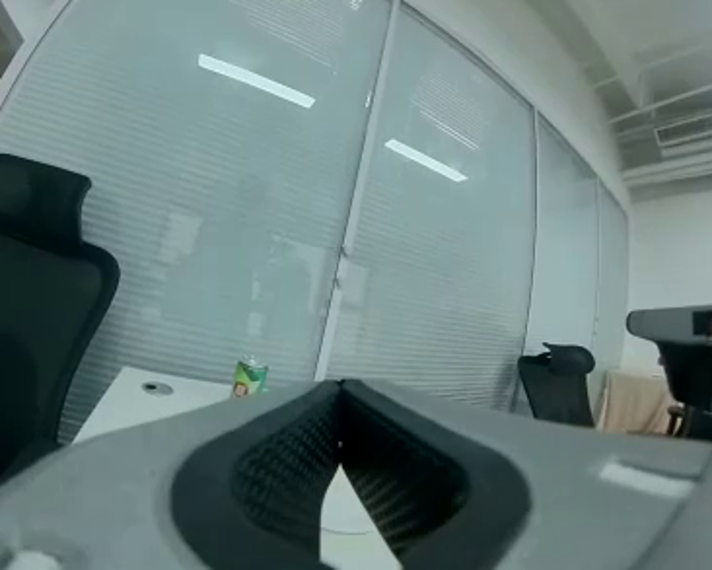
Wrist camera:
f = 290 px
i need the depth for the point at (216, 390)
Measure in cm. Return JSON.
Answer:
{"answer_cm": 64}
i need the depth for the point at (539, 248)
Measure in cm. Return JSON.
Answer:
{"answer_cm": 145}
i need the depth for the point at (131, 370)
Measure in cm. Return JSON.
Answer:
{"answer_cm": 56}
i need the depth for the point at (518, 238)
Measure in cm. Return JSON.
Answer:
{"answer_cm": 134}
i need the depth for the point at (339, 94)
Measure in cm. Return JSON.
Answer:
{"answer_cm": 85}
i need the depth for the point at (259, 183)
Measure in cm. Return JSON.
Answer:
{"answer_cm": 76}
